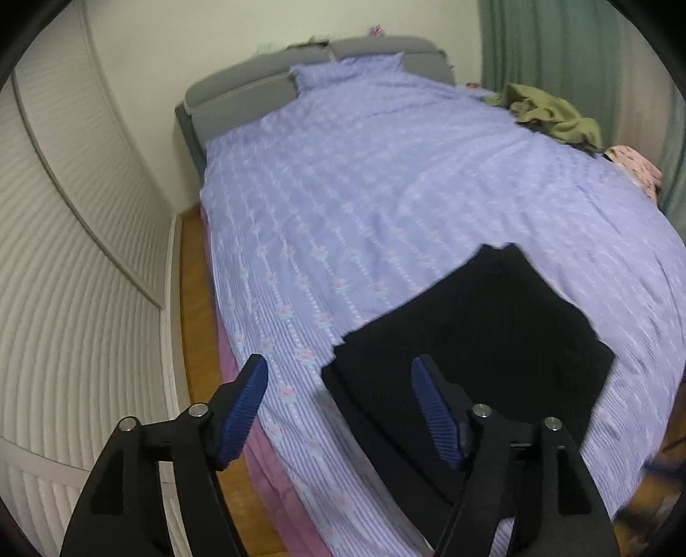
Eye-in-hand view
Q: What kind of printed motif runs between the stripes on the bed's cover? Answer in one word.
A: Floral
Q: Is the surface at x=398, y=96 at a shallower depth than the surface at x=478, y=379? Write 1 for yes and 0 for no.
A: 0
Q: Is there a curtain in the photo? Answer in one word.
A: Yes
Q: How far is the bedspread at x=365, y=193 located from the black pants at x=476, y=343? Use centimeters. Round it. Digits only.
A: 45
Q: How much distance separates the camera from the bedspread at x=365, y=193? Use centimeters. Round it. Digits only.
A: 59
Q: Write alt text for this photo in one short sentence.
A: A gripper with blue pads reaches toward a folded black cloth on a bed.
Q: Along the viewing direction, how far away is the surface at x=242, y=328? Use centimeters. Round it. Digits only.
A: 45
